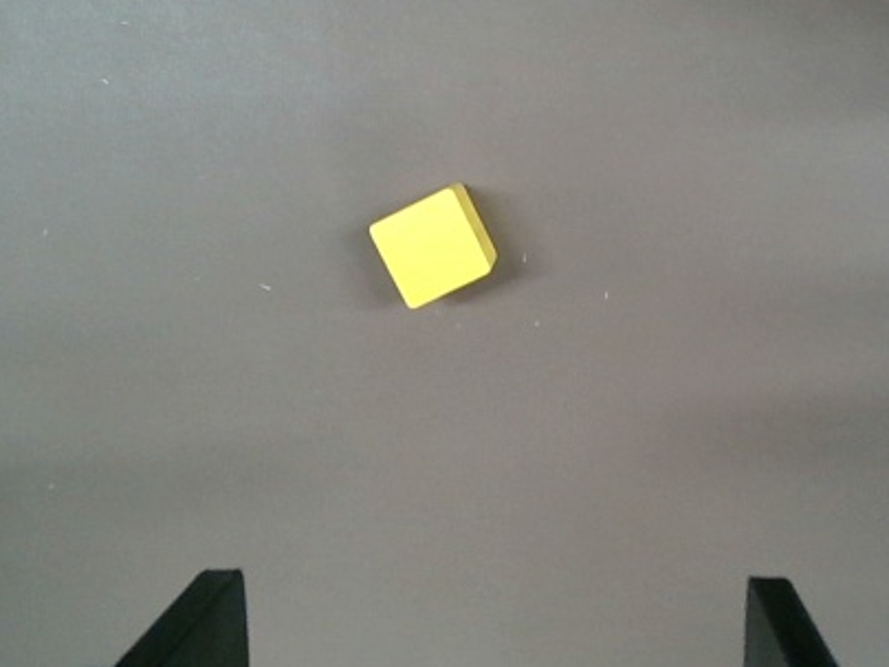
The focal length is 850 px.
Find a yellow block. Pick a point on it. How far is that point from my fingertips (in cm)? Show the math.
Where the fingertips would meet: at (504, 597), depth ≈ 16.4 cm
Yellow block: at (434, 245), depth ≈ 44.1 cm
Ahead = object depth - fingertip depth = 44.1 - 16.4 = 27.7 cm
Right of the fingertips ≈ -5.4 cm
Down from the fingertips ≈ -8.1 cm
Total distance = sqrt(ahead^2 + right^2 + down^2) = sqrt(27.7^2 + (-5.4)^2 + (-8.1)^2) = 29.4 cm
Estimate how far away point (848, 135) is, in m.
0.482
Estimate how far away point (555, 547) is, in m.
0.530
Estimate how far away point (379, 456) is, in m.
0.518
